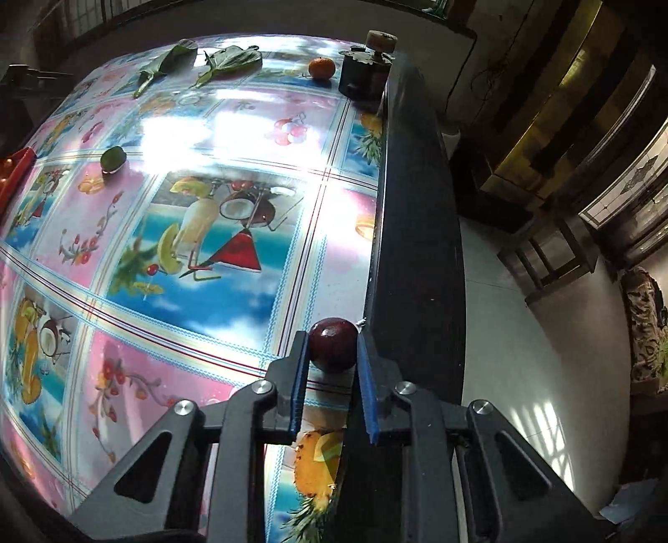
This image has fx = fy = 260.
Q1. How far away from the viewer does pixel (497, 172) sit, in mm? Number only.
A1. 906

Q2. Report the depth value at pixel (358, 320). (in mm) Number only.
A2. 145

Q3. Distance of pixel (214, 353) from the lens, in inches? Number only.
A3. 4.9

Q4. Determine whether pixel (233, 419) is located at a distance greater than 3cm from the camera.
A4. Yes

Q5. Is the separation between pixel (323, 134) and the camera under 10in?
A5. Yes

